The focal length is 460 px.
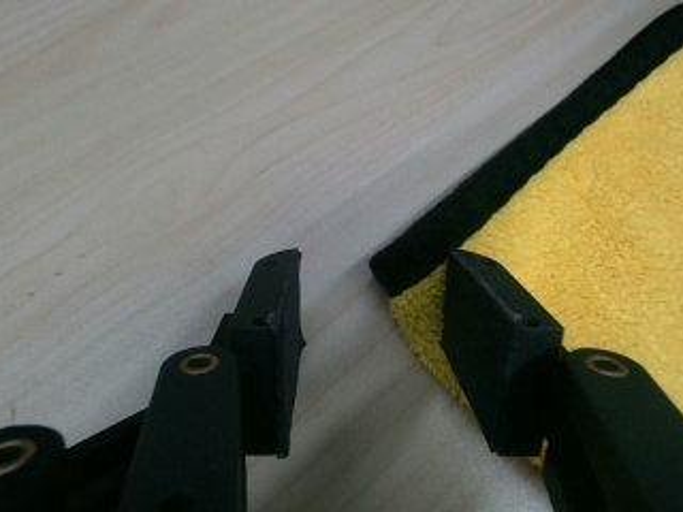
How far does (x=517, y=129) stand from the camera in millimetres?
148

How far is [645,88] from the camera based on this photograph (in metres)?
0.144

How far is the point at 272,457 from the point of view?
103mm

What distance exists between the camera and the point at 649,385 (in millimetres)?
64

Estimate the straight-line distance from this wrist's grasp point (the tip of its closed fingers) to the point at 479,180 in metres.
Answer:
0.039

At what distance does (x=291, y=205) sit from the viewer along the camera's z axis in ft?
0.433

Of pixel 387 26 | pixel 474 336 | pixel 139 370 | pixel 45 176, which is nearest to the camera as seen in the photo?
pixel 474 336

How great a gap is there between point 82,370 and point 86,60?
0.346ft

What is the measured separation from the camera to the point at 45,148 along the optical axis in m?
0.137

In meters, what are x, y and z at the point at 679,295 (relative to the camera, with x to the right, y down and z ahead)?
(0.073, 0.009, 0.100)

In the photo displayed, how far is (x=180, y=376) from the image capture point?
65 mm

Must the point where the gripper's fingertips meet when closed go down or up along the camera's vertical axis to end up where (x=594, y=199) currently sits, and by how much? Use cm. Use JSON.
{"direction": "up", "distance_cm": 2.2}

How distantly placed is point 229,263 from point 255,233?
0.011m

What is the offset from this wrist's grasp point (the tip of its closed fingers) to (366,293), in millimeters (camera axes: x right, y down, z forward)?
(-1, 2, 7)

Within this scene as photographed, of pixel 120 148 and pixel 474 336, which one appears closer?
pixel 474 336

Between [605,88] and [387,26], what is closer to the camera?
[605,88]

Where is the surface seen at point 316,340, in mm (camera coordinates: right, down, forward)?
(-6, 21, 115)

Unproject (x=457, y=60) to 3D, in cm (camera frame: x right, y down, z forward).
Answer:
(4.0, -6.7, 16.0)

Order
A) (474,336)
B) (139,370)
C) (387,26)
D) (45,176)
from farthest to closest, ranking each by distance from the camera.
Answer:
1. (387,26)
2. (45,176)
3. (139,370)
4. (474,336)

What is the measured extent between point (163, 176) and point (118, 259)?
2.8cm

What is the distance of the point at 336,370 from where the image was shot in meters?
0.112

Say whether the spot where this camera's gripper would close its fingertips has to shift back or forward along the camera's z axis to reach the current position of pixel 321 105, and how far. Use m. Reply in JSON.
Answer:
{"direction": "forward", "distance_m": 0.035}

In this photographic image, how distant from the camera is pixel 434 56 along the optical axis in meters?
0.160

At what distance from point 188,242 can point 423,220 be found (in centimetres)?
6.3

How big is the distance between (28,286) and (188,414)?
3.42 inches
